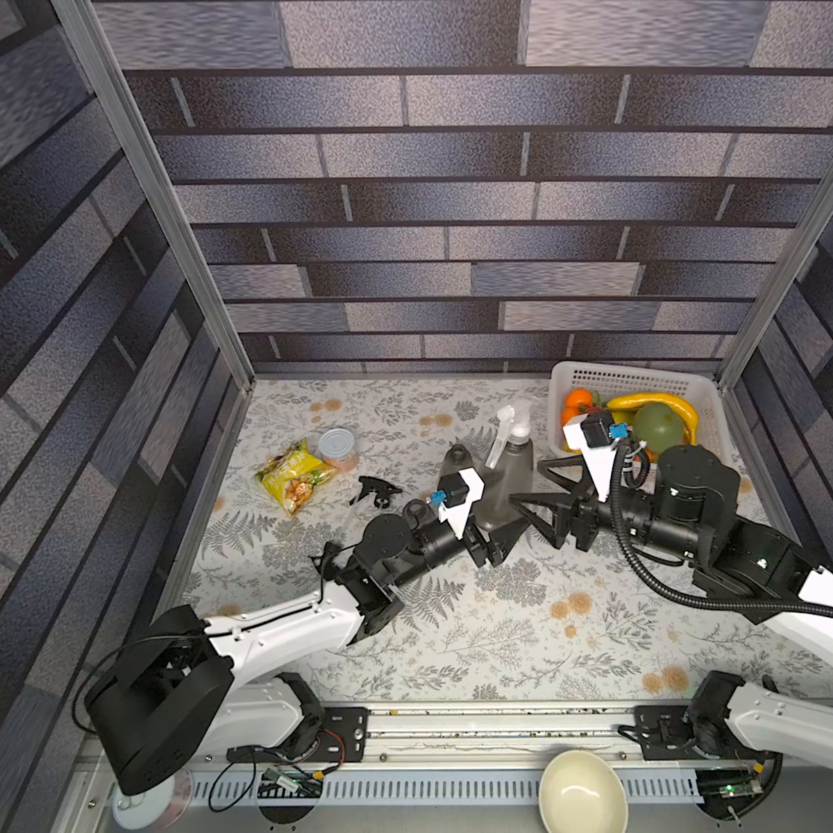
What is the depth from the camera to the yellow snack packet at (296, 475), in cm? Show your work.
Opposite edges: (274, 494), (317, 456)
Physical size ≈ 11.1 cm
Size in the image = √((317 − 274)² + (494 − 456)²) = 57 px
Focal length ≈ 500 px
Depth = focal length × physical size / size in the image = 500 × 11.1 / 57 = 97.4 cm
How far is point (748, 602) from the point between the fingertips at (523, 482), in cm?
26.2
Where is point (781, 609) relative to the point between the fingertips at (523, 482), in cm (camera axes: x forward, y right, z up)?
-17.7, 20.6, -9.1
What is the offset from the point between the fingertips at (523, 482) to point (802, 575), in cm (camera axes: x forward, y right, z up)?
-16.1, 23.6, -6.5
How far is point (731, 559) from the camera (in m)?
0.47
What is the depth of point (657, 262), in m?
1.05
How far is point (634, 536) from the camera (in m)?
0.54
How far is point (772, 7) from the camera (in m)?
0.73
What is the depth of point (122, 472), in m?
0.82
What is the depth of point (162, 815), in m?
0.65
